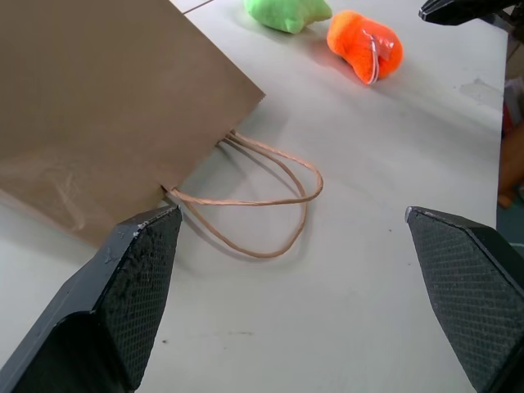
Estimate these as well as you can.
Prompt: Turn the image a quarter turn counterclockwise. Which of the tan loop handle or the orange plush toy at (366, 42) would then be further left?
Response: The orange plush toy.

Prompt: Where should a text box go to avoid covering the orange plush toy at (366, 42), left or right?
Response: Left.

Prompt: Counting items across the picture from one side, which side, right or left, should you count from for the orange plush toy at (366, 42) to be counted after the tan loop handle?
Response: Left.

